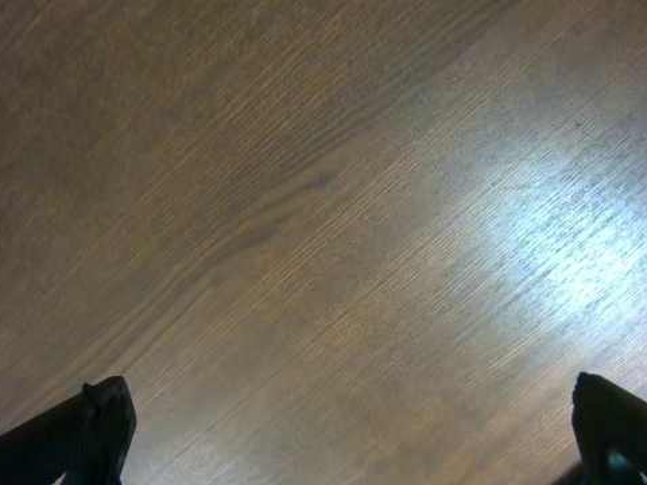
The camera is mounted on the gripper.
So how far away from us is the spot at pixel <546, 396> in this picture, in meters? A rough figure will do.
0.33 m, roughly.
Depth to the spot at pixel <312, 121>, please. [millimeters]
Close to 264 mm.
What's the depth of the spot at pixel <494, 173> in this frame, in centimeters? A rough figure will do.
28 cm or so.
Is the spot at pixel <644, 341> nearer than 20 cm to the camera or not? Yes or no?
no
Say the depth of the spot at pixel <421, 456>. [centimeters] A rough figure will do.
The spot at pixel <421, 456> sits about 33 cm away.
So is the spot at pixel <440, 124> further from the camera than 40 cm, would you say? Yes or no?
no
